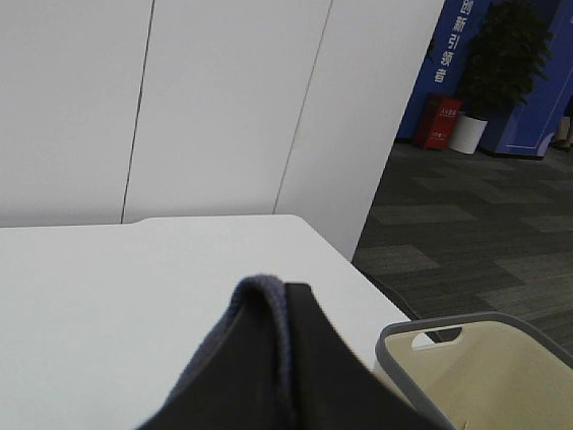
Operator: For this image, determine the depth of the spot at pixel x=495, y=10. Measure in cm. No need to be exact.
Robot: Roughly 501 centimeters.
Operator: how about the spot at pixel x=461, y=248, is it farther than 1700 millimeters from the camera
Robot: Yes.
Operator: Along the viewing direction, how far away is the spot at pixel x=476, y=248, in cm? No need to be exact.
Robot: Roughly 323 centimeters.
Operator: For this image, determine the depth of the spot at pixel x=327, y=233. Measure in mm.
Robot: Roughly 1493 millimeters.
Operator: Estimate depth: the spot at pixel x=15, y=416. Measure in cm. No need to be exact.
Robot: Roughly 60 centimeters.
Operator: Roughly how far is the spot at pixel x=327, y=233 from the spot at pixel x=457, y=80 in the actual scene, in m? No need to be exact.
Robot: Roughly 4.42 meters.
